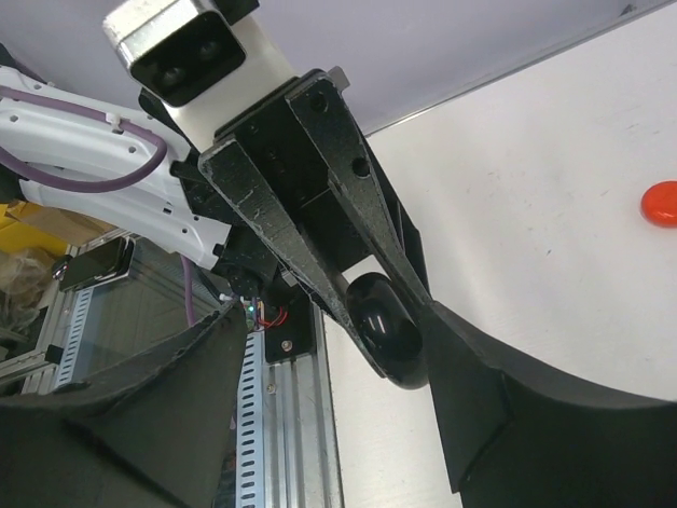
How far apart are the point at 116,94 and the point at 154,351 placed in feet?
2.208

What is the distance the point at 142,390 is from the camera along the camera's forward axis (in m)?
0.070

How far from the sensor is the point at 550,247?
452 millimetres

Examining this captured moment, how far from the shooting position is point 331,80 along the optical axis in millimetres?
178

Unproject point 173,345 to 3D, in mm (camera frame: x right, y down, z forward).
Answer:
(-39, 22, 98)

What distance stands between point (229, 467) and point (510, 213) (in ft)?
1.459

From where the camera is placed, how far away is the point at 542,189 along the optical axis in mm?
489

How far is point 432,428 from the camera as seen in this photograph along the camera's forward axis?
412mm

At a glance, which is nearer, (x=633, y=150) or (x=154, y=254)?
(x=633, y=150)

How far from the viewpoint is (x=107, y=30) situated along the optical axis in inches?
6.09

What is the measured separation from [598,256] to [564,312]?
0.233ft

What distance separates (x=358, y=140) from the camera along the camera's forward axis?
18.3 cm

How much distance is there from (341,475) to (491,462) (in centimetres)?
39.4

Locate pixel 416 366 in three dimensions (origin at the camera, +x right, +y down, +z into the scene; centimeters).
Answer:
(2.8, 4.1, 15.3)

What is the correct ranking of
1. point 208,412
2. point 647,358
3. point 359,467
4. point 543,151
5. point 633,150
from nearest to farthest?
point 208,412 → point 647,358 → point 359,467 → point 633,150 → point 543,151

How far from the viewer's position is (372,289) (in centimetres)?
15.9

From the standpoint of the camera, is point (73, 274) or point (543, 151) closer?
point (543, 151)

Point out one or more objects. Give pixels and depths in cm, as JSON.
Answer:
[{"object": "case", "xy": [388, 328], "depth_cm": 15.1}]
